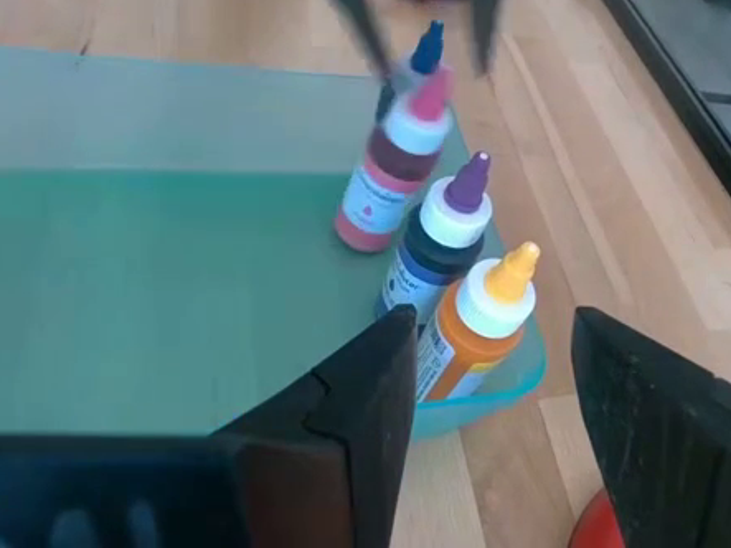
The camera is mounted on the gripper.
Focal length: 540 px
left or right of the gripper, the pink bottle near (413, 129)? Left.
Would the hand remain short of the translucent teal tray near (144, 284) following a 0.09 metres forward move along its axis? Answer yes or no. Yes.
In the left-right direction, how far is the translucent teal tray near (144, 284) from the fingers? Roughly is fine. Left 15 centimetres.
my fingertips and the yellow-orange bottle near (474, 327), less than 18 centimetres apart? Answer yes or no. Yes.
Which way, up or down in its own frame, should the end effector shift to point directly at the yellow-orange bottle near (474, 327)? Down.
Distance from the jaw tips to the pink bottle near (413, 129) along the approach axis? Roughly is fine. 15 centimetres.
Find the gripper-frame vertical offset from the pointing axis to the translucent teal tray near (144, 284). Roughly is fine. Down 5 centimetres.
